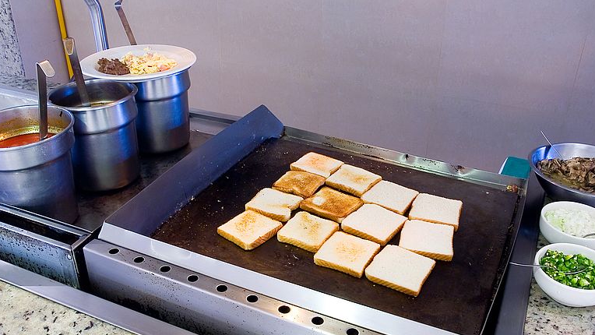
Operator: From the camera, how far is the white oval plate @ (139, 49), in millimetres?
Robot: Looks like 1591 mm.
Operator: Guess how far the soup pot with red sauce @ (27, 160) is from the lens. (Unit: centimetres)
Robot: The depth is 119.6 cm.
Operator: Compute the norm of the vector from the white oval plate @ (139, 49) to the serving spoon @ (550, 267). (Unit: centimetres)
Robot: It's about 96.9 cm.
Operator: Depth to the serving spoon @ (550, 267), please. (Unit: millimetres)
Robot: It's about 1214 mm away.
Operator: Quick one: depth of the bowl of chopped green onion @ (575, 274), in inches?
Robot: About 47.0 in.
